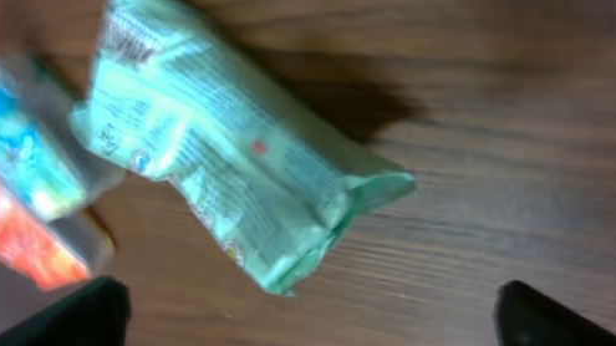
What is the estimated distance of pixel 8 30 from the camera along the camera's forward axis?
186 mm

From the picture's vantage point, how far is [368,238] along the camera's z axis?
17.0cm

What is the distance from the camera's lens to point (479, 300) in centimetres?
16.5

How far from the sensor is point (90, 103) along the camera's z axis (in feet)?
0.508

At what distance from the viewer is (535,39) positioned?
110 millimetres

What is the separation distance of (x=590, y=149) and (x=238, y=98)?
0.364 ft

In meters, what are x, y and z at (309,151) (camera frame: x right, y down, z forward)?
(0.000, -0.007, 0.125)

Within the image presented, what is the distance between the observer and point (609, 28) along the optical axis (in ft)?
0.333

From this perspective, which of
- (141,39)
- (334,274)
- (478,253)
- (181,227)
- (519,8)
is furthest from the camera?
(181,227)

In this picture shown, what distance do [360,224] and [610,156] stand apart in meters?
0.090

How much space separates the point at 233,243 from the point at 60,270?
0.135 metres

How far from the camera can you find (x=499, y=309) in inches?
3.71

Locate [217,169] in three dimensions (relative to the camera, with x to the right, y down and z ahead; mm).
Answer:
(-33, -1, 147)

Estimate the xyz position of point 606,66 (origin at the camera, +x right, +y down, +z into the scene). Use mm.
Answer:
(82, -29, 106)

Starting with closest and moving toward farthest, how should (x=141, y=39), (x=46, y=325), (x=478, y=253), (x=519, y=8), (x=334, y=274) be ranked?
(x=46, y=325) → (x=519, y=8) → (x=141, y=39) → (x=478, y=253) → (x=334, y=274)

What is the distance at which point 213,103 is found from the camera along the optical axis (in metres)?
0.134

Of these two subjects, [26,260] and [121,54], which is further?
[26,260]

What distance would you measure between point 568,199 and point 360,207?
0.069 metres

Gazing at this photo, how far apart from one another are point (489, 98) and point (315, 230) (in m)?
0.069

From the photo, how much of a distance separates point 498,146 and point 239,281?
149 mm

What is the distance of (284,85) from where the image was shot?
0.147m

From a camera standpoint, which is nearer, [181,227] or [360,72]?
[360,72]
